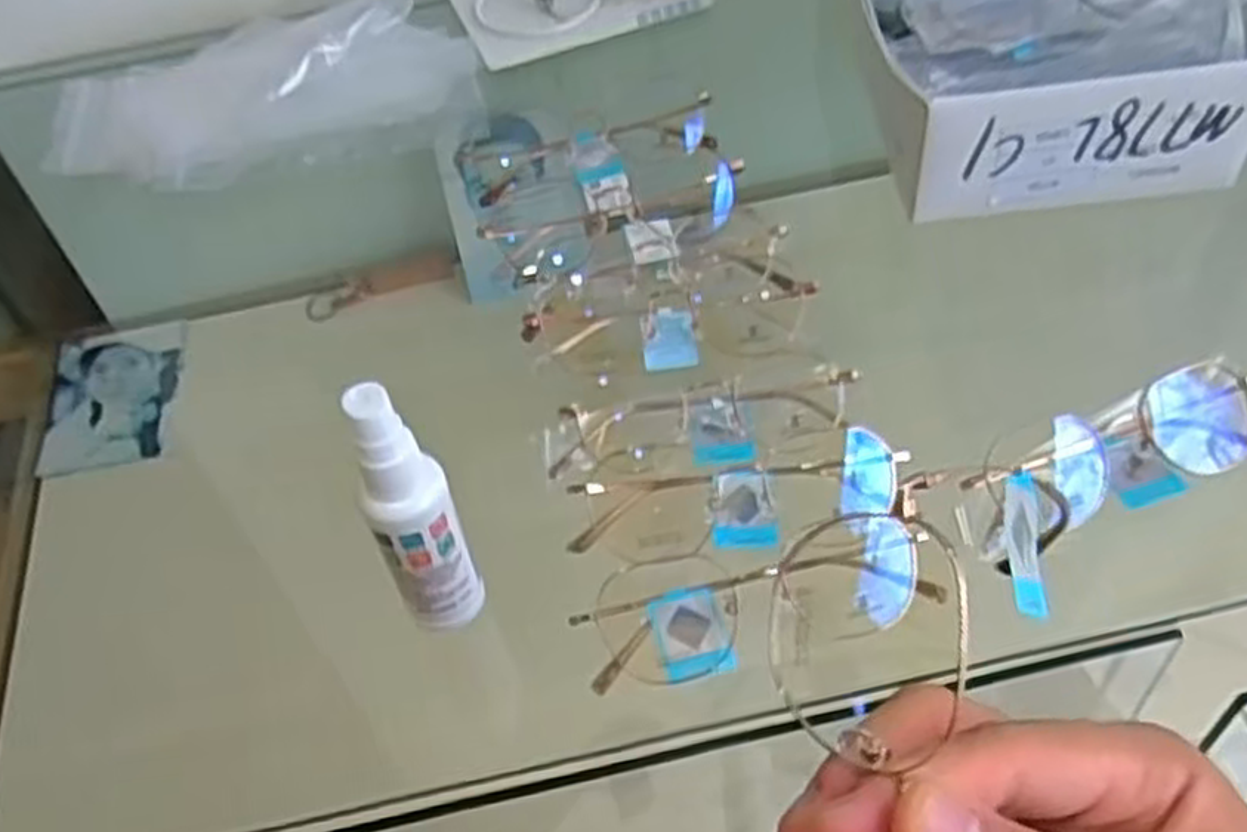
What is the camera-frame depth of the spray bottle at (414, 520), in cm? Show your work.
Edges: (363, 381), (451, 629)
Physical size parallel to the image plane ≈ 8.9 cm
Apparent size = √((451 − 363)² + (629 − 381)²) = 263 px
Focal length ≈ 1060 px
Distance from the camera = focal length × physical size ÷ apparent size = 1060 × 8.9 ÷ 263 = 35.9 cm
